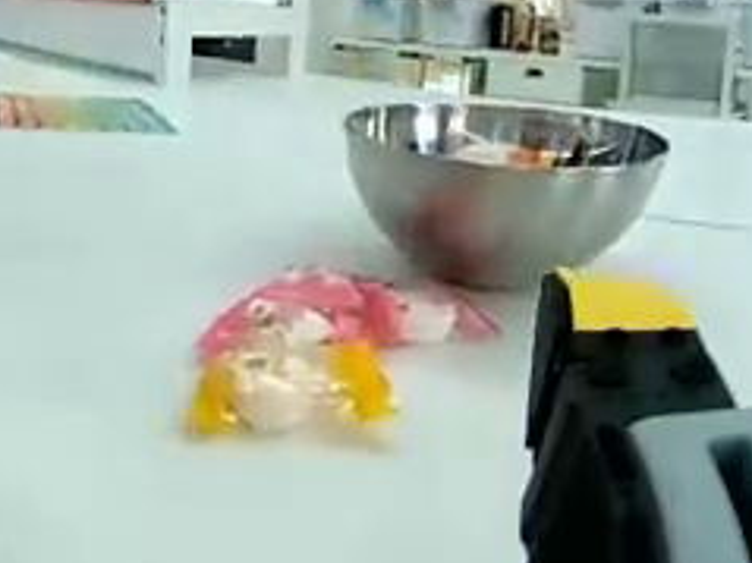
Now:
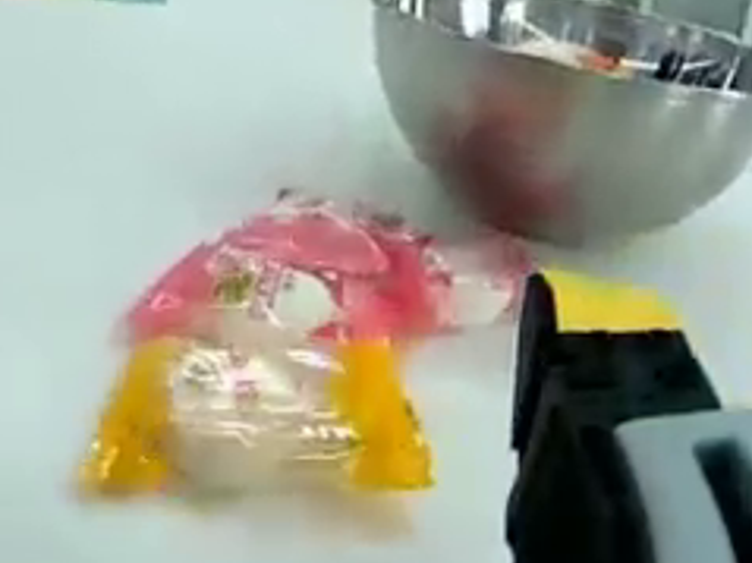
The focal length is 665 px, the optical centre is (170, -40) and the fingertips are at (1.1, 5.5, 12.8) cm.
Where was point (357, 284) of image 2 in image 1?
[346, 315]
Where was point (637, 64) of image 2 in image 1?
[554, 154]
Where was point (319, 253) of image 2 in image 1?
[318, 297]
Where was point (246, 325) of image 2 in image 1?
[273, 342]
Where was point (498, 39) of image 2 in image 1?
[443, 149]
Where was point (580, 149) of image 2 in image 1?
[499, 226]
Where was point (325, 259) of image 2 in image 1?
[322, 300]
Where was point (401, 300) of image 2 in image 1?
[374, 322]
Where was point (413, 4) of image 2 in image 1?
[377, 129]
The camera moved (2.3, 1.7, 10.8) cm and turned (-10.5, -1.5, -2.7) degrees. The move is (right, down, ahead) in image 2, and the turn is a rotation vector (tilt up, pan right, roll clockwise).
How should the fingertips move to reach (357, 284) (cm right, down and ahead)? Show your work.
Match in image 1: (346, 315)
Lens distortion: too large to triangulate
Depth ~ 17.6 cm
Right of the camera ~ 5.6 cm
Down from the camera ~ 9.7 cm
Offset = (right, down, depth) - fingertips = (5.6, 9.7, 17.6) - (1.1, 5.5, 12.8) = (4.5, 4.2, 4.8) cm
Between the fingers? no
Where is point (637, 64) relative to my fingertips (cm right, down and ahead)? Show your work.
Match in image 1: (554, 154)
Lens distortion: too large to triangulate
Depth ~ 26.5 cm
Right of the camera ~ 23.0 cm
Down from the camera ~ 5.1 cm
Offset = (right, down, depth) - fingertips = (23.0, 5.1, 26.5) - (1.1, 5.5, 12.8) = (21.9, -0.4, 13.7) cm
Between the fingers? no
